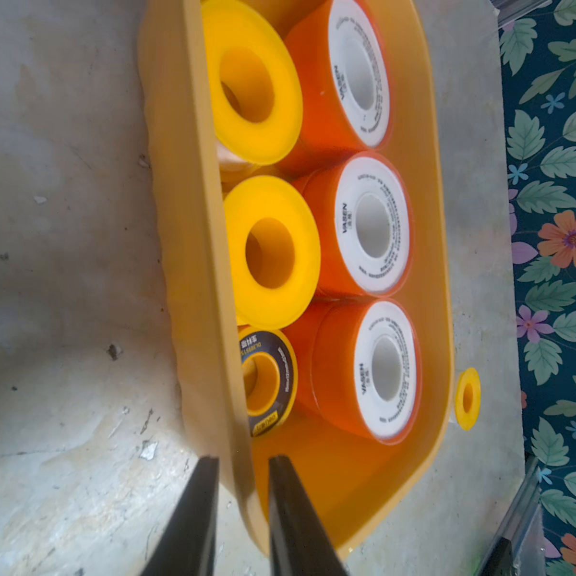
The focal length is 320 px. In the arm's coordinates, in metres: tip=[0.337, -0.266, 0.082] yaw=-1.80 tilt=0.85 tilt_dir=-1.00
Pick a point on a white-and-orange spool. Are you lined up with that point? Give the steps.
White-and-orange spool: at (354, 341)
Where the gripper would land if lowered straight down: (157, 419)
Offset right in the picture ≈ 0.067 m
Offset up in the picture ≈ 0.033 m
Picture right, in the arm's axes = (cos(yaw), sin(yaw)) = (cos(-1.80), sin(-1.80)) = (-0.227, -0.974)
Picture up, in the arm's axes = (-sin(yaw), cos(yaw)) = (0.974, -0.227)
Move = offset right × picture right + offset up × picture up = 0.067 × (-0.227, -0.974) + 0.033 × (0.974, -0.227) = (0.017, -0.073) m
Goal = tip + move = (0.337, -0.266) + (0.017, -0.073) = (0.354, -0.339) m
Length of the move = √(0.017² + (-0.073)²) = 0.075 m
Lined up (within 0.02 m)? 0.075 ≥ 0.02, so no
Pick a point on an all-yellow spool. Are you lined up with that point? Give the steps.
All-yellow spool: at (255, 87)
Where the gripper would land if lowered straight down: (157, 419)
Offset right in the picture ≈ 0.017 m
Offset up in the picture ≈ 0.130 m
Picture right, in the arm's axes = (cos(yaw), sin(yaw)) = (cos(-1.80), sin(-1.80)) = (-0.227, -0.974)
Picture up, in the arm's axes = (-sin(yaw), cos(yaw)) = (0.974, -0.227)
Move = offset right × picture right + offset up × picture up = 0.017 × (-0.227, -0.974) + 0.130 × (0.974, -0.227) = (0.123, -0.046) m
Goal = tip + move = (0.337, -0.266) + (0.123, -0.046) = (0.460, -0.312) m
Length of the move = √(0.123² + (-0.046)²) = 0.131 m
Lined up (within 0.02 m)? 0.131 ≥ 0.02, so no
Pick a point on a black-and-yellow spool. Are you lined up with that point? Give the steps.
Black-and-yellow spool: at (268, 356)
Where the gripper would land if lowered straight down: (157, 419)
Offset right in the picture ≈ 0.035 m
Offset up in the picture ≈ 0.027 m
Picture right, in the arm's axes = (cos(yaw), sin(yaw)) = (cos(-1.80), sin(-1.80)) = (-0.227, -0.974)
Picture up, in the arm's axes = (-sin(yaw), cos(yaw)) = (0.974, -0.227)
Move = offset right × picture right + offset up × picture up = 0.035 × (-0.227, -0.974) + 0.027 × (0.974, -0.227) = (0.018, -0.040) m
Goal = tip + move = (0.337, -0.266) + (0.018, -0.040) = (0.355, -0.306) m
Length of the move = √(0.018² + (-0.040)²) = 0.044 m
Lined up (within 0.02 m)? 0.044 ≥ 0.02, so no
